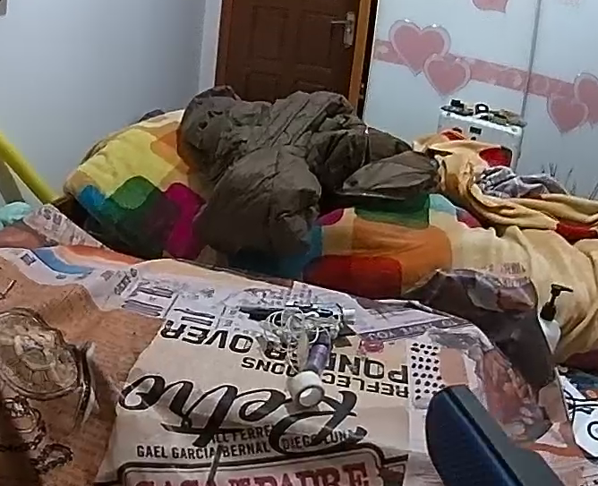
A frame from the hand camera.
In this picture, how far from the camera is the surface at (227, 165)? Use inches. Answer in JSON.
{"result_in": 39.7}
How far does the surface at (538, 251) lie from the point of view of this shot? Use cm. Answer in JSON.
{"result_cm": 101.3}
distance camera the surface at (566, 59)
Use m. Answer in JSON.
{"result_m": 2.314}
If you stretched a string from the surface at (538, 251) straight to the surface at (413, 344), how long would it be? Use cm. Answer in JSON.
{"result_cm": 41.8}
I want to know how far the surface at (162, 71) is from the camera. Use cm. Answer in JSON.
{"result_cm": 273.2}
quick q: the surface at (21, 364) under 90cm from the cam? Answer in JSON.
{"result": true}
